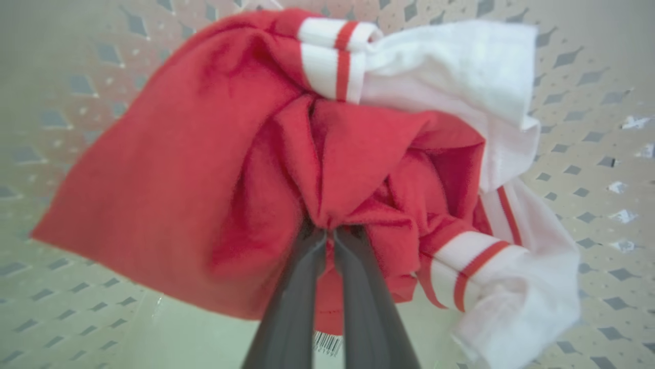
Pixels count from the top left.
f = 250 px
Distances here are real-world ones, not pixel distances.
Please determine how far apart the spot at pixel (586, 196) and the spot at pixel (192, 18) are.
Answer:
around 12.3 in
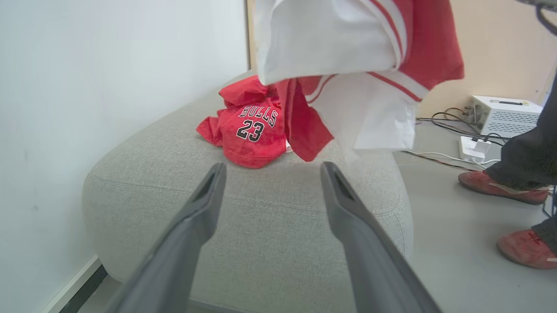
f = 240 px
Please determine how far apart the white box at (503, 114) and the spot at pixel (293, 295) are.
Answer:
around 50.6 in
